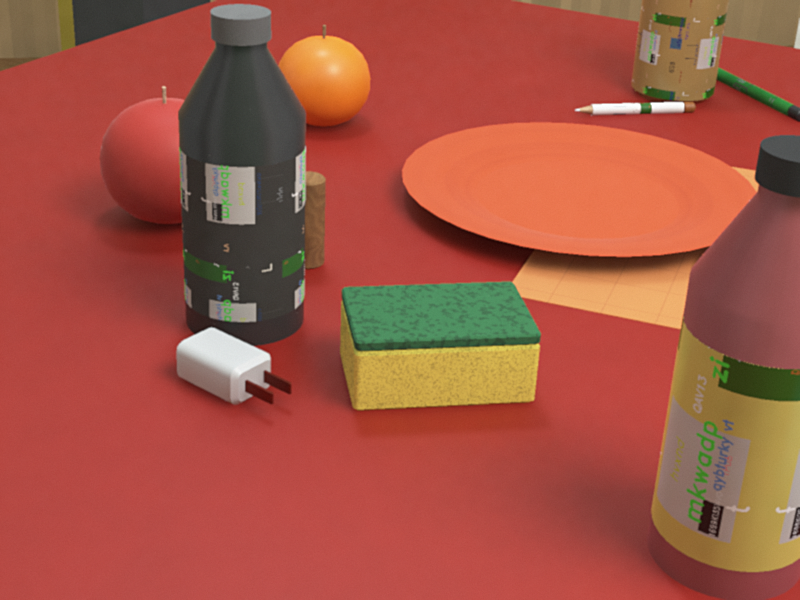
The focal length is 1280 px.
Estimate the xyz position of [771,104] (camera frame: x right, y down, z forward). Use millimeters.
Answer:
(315, -166, 1083)

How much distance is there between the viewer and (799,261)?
457mm

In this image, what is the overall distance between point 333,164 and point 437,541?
0.442 m

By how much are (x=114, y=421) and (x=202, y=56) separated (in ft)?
2.008

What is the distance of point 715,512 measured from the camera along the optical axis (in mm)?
499

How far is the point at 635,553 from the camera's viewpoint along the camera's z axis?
0.538m

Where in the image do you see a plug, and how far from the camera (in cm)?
[228,367], 62.1 cm

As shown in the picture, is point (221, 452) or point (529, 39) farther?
point (529, 39)

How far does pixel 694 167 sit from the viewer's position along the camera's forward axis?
3.011ft

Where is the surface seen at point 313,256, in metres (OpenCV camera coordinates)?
(-0.052, -0.026, 0.766)

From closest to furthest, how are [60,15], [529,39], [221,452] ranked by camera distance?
[221,452] → [529,39] → [60,15]

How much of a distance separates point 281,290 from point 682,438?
25.4 cm

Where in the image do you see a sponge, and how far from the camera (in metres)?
(438, 345), 0.617 metres

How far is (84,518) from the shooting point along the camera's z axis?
54.4 cm

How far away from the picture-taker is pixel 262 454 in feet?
1.943

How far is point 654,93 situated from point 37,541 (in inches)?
28.30

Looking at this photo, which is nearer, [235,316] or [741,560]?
[741,560]

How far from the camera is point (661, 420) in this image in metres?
0.634

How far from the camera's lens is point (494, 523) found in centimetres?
55.3
